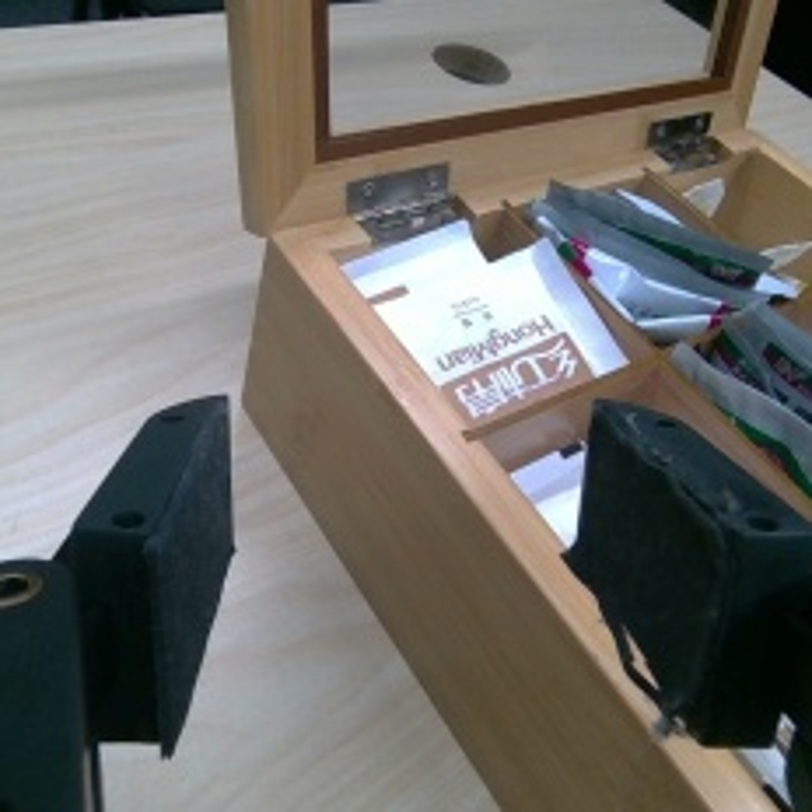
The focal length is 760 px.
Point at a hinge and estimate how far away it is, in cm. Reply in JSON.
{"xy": [400, 201], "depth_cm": 22.8}
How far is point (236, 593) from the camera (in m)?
0.220
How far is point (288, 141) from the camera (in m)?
0.201
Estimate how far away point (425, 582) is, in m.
0.193
